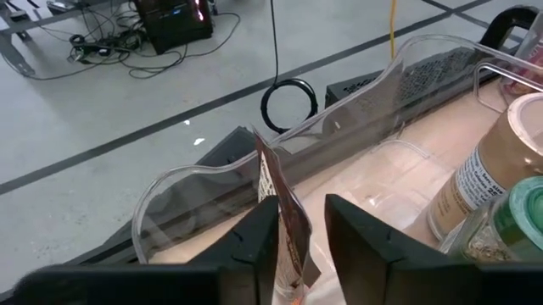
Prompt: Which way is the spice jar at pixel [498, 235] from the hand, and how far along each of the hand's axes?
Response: You'd move 0.089 meters to the right, 0.019 meters down and 0.004 meters forward.

